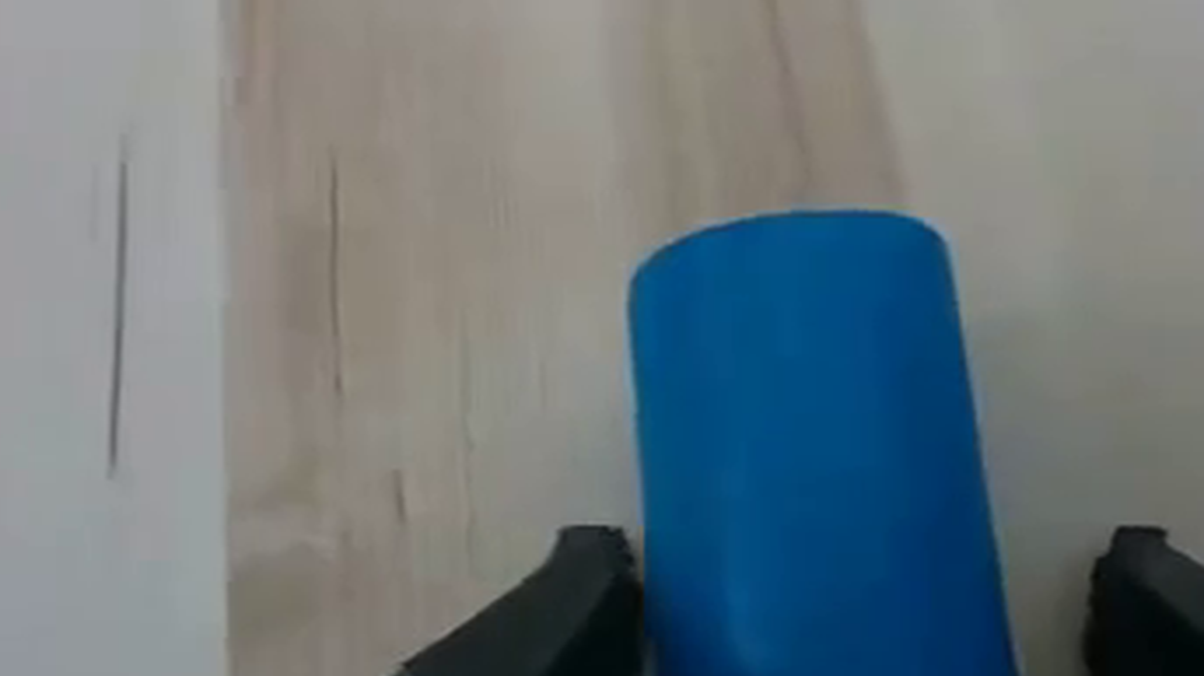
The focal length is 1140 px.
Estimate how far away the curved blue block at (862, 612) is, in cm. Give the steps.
Actual size ≈ 2.6 cm
Edges: (654, 638), (1001, 596)
Size in pixels = √((1001 − 654)² + (638 − 596)²) = 350 px
Distance from the camera = focal length × actual size ÷ size in pixels = 1140 × 2.6 ÷ 350 = 8.5 cm
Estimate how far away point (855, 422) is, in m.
0.08
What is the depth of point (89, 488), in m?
0.11
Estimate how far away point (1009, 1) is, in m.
0.12
